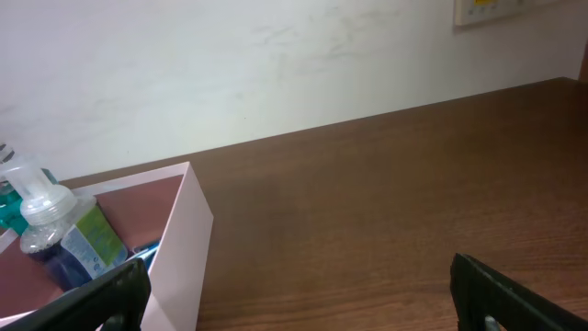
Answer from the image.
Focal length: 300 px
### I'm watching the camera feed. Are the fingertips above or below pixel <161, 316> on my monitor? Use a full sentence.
The fingertips appear above pixel <161, 316> in the picture.

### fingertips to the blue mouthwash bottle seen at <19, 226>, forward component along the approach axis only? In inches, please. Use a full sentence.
The axial distance from the jaws to the blue mouthwash bottle seen at <19, 226> is 6.8 in.

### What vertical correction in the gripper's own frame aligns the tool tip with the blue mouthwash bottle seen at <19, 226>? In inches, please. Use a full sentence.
The up/down offset of the blue mouthwash bottle seen at <19, 226> from the tool axis, in the tool frame, is 4.4 in down.

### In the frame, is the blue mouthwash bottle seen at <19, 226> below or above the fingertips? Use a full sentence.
The blue mouthwash bottle seen at <19, 226> appears above the fingertips in the frame.

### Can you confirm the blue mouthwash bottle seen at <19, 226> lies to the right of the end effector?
No.

